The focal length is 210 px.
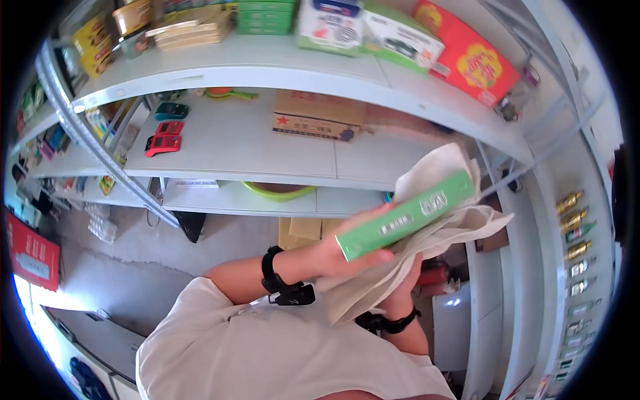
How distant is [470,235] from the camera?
0.610ft

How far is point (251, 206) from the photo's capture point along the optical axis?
1078mm

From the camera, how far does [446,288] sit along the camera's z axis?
126.6 cm

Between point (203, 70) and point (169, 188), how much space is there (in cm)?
89.9

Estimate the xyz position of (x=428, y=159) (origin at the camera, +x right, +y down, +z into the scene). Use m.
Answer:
(0.155, -0.052, 0.253)

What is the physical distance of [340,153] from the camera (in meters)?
0.804

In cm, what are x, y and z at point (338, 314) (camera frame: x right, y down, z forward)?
(2.9, 16.5, 25.1)

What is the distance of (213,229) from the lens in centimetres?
133.9

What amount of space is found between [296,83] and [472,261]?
4.827 feet

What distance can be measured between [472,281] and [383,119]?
123.5 centimetres

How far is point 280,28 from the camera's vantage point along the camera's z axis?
1.209 ft

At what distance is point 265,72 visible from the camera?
327 millimetres

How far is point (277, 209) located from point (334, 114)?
649mm

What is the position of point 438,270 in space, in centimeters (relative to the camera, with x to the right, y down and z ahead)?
(95.3, 58.3, 132.8)

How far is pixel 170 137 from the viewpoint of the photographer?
0.631 metres

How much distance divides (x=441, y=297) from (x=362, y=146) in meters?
1.494

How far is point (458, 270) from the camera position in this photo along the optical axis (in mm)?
1518
